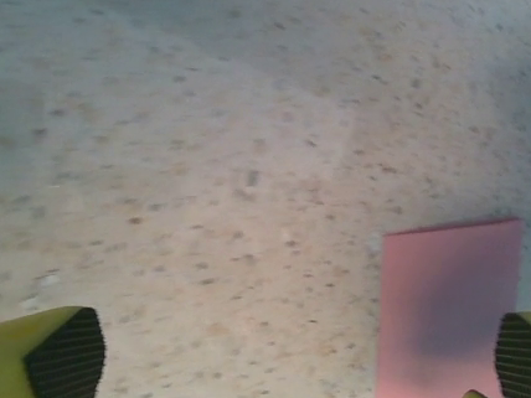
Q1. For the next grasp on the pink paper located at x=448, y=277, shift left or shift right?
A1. right

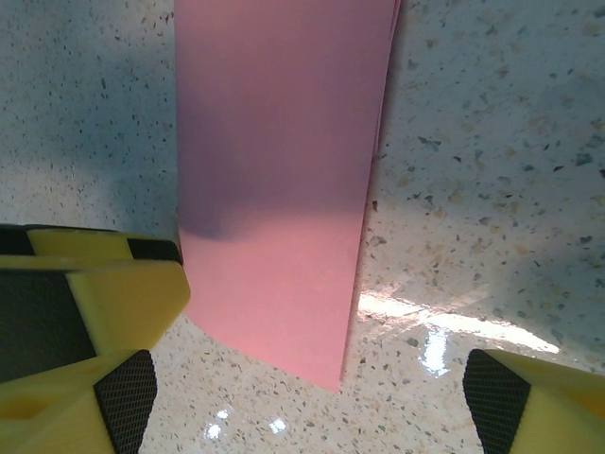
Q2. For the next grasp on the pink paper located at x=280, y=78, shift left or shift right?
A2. left

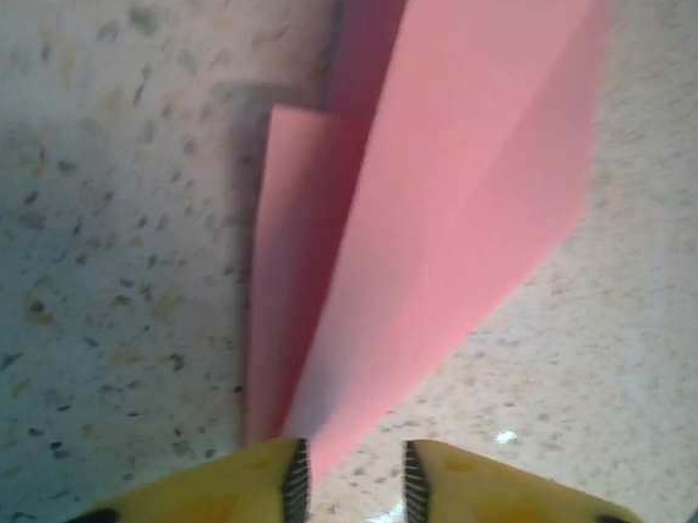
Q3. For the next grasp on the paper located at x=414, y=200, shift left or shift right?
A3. right

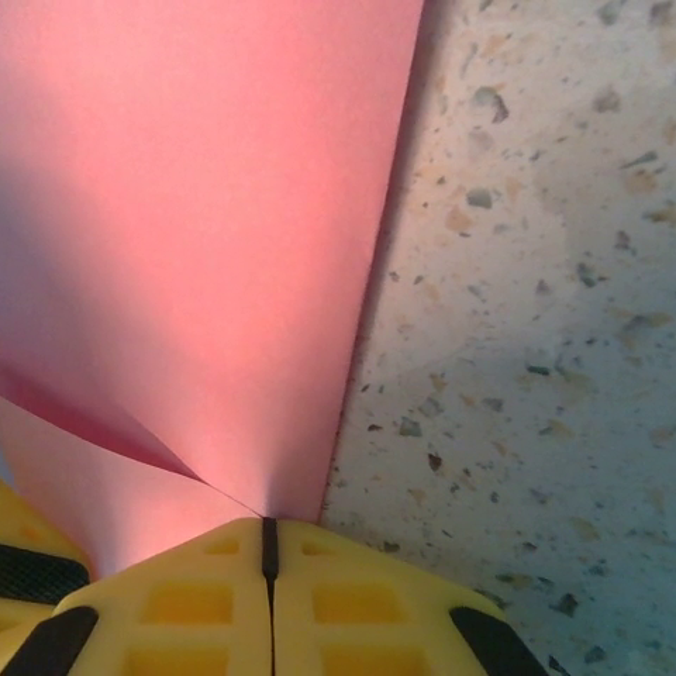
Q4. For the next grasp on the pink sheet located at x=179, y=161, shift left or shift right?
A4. left

